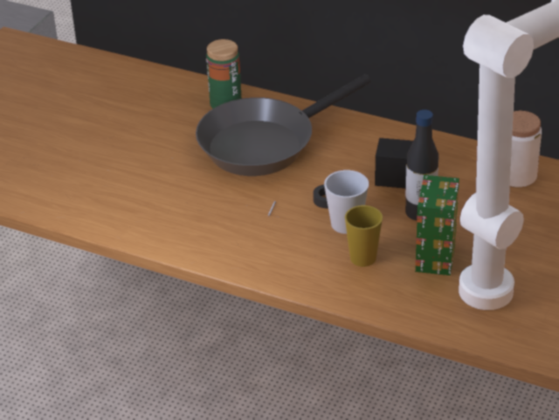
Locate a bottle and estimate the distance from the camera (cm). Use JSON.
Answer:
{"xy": [420, 161], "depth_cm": 268.2}

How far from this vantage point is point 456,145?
2958 millimetres

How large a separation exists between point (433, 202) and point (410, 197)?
0.610 ft

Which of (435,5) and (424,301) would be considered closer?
(424,301)

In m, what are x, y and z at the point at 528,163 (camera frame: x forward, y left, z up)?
(2.802, -0.489, 0.092)

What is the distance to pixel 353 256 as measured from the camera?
266.4 cm

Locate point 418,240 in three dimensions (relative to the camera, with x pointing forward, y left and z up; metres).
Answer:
(2.605, -0.254, -0.055)

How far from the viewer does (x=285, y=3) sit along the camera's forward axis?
335.6 centimetres

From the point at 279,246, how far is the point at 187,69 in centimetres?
101.3

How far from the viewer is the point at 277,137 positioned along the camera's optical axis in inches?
117.78

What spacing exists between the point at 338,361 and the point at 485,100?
1605mm

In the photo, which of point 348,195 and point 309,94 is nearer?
point 348,195

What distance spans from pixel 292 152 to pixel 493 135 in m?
0.691

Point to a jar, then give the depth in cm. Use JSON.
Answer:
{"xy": [223, 72], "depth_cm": 300.3}

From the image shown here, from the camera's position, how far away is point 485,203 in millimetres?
2440

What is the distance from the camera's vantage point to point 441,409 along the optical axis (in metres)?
3.648

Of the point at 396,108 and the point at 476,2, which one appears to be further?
the point at 396,108

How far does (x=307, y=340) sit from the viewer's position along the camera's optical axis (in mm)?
3856

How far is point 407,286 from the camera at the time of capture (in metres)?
2.625
